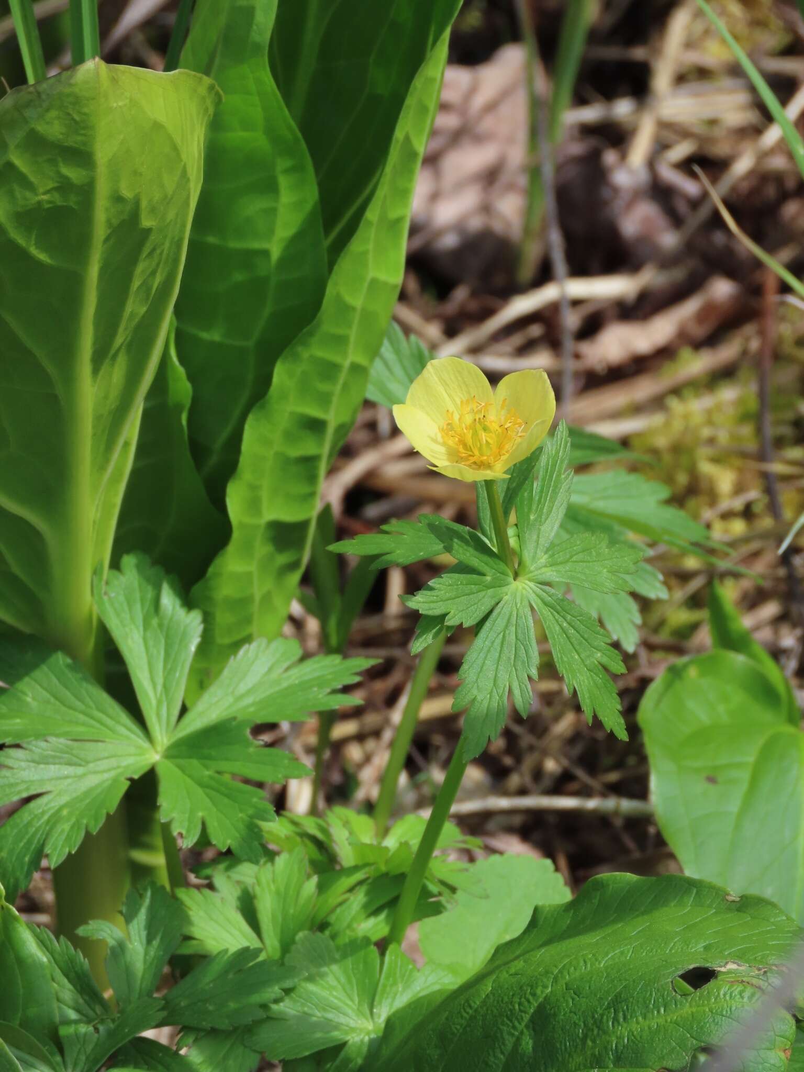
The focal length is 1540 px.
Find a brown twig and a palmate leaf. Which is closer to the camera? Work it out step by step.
Brown twig: at (554, 806), depth ≈ 44.2 cm
Palmate leaf: at (527, 593), depth ≈ 29.6 cm
Depths: 29.6 < 44.2
Answer: palmate leaf
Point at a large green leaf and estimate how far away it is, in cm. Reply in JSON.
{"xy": [312, 402], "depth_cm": 34.9}
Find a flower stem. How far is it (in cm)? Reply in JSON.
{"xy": [406, 734], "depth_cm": 38.4}
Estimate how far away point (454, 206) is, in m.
0.640
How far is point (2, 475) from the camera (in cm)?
32.3
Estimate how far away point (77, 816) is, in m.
0.318
